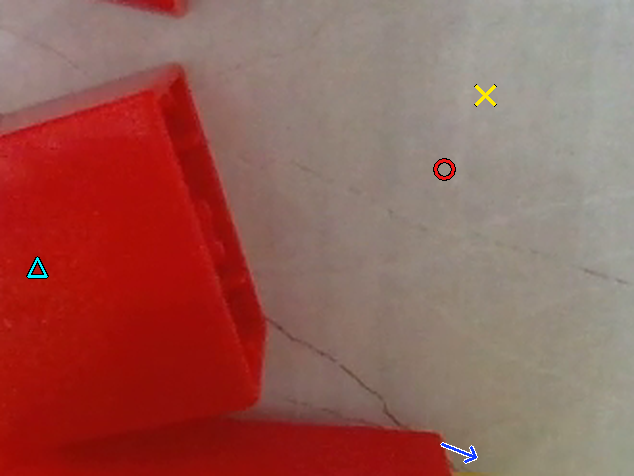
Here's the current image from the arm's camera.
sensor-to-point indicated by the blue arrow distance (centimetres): 9.2
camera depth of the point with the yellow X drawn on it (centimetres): 7.6
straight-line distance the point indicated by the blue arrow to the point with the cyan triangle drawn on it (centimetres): 5.6
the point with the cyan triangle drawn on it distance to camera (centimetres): 6.6
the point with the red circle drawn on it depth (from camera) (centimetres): 7.9
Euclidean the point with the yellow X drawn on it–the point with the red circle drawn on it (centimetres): 0.8
